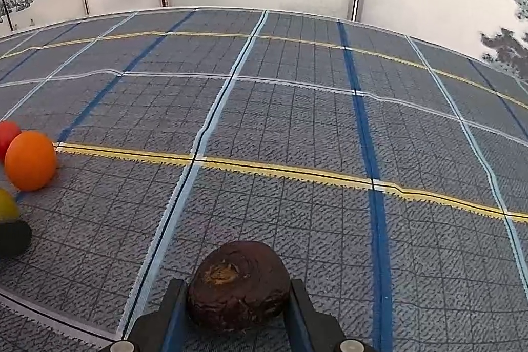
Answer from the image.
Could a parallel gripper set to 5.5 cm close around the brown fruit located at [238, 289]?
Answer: yep
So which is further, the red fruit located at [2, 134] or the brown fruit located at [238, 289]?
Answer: the red fruit
